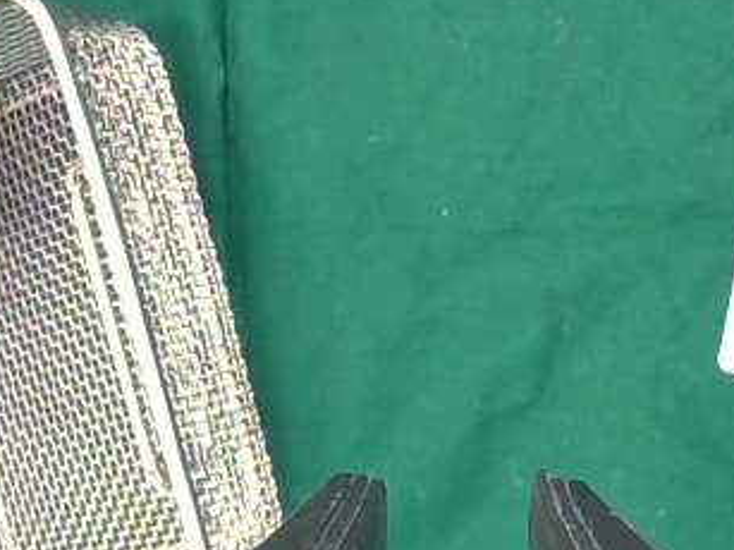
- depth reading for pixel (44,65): 42.5 cm
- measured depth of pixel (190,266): 37.6 cm
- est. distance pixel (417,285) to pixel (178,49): 14.0 cm
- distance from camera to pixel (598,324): 33.0 cm
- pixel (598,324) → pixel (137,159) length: 18.1 cm
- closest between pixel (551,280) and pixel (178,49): pixel (551,280)
